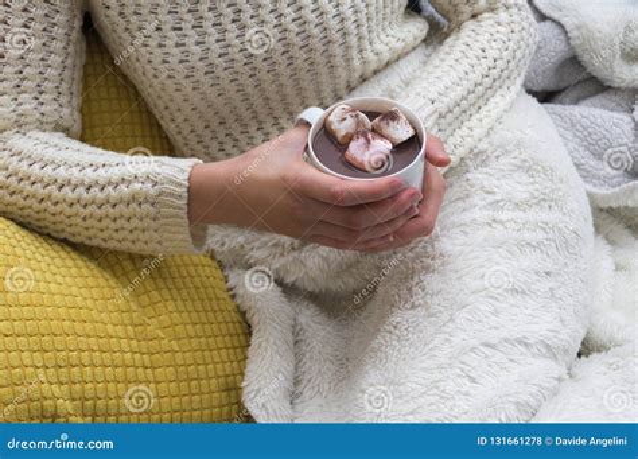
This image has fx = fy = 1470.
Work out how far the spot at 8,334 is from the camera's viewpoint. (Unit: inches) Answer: 42.9 inches.
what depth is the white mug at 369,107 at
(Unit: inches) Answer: 43.1 inches.
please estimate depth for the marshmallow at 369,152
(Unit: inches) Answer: 41.5 inches.
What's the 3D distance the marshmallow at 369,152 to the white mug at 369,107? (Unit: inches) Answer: 2.1 inches.
